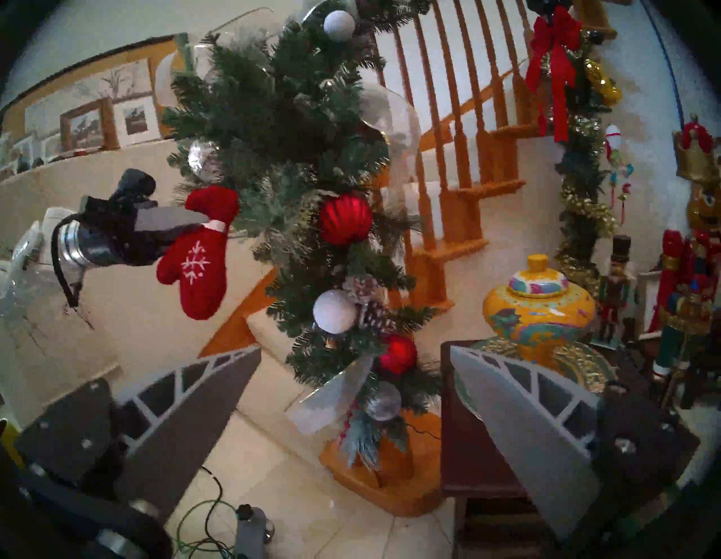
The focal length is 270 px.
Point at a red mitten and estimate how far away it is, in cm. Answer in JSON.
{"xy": [193, 261], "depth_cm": 24.0}
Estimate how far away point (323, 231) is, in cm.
36.8
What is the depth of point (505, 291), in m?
0.378
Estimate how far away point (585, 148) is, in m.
0.727
